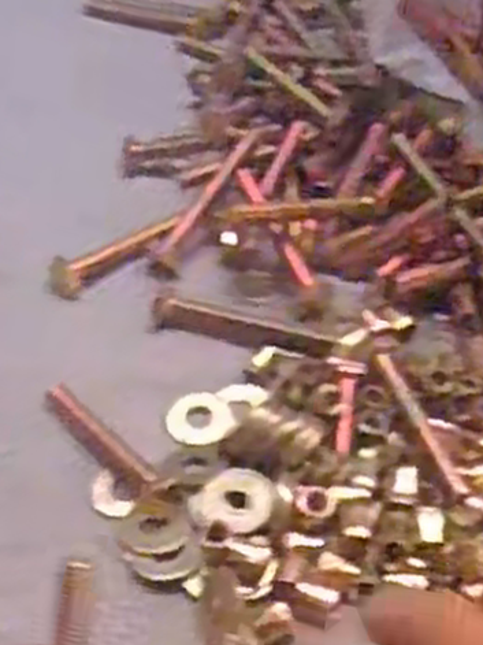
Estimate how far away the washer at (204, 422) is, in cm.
35.0
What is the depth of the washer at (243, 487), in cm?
31.4
